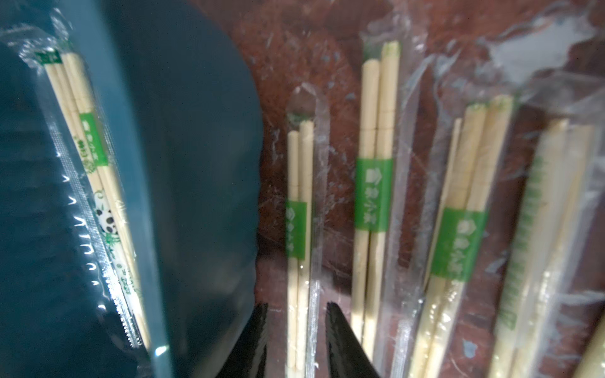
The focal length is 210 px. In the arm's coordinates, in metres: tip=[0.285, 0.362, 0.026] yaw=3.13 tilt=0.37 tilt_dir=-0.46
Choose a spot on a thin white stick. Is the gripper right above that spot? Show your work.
Thin white stick: at (370, 68)
Where the gripper would land: (306, 290)
Error right in the picture: about 0.021 m
Error up in the picture: about 0.092 m
Picture right, in the arm's axes = (cos(yaw), sin(yaw)) = (cos(3.13), sin(3.13)) = (-1.000, 0.012)
Picture up, in the arm's axes = (-sin(yaw), cos(yaw)) = (-0.012, -1.000)
Move = error right * picture right + error up * picture up = 0.021 * (-1.000, 0.012) + 0.092 * (-0.012, -1.000) = (-0.022, -0.092) m
New position = tip + move = (0.285, 0.362) + (-0.022, -0.092) = (0.263, 0.270) m
Distance to move = sqrt((-0.022)^2 + (-0.092)^2) = 0.095 m
Lined up (within 0.02 m)? 0.095 >= 0.02, so no
